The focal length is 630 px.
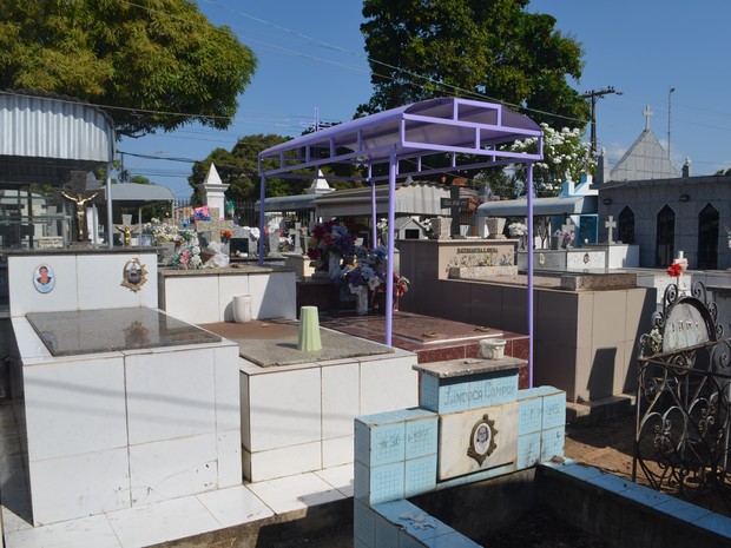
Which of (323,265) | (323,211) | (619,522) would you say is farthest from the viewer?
(323,211)

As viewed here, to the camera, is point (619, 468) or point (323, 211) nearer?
point (619, 468)

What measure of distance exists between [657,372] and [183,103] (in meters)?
13.1

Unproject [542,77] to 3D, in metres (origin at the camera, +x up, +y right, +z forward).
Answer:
(9.45, 8.52, 30.09)

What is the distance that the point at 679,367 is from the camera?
182 inches

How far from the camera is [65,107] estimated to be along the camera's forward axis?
711cm

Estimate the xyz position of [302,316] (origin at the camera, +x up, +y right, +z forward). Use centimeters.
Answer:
(-37, -55, 547)

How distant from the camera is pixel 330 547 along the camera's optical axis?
425 centimetres

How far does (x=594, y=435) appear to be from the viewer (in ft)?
21.8

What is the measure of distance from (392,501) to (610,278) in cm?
511

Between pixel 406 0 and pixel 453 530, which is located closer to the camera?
pixel 453 530

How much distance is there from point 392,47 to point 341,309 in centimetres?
2223

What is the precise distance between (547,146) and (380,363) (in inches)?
1050

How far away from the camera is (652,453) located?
6.11 meters

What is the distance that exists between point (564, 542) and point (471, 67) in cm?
2622

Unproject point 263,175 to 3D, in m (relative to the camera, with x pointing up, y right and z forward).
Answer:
(1.30, -1.34, 8.23)

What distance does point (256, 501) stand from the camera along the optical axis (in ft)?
14.4

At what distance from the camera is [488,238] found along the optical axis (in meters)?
10.1

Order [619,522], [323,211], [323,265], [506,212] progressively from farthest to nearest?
[506,212] → [323,211] → [323,265] → [619,522]

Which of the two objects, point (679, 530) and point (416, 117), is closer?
point (679, 530)

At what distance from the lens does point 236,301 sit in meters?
7.11

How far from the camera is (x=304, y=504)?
4.36 meters

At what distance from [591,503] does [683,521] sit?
59 centimetres
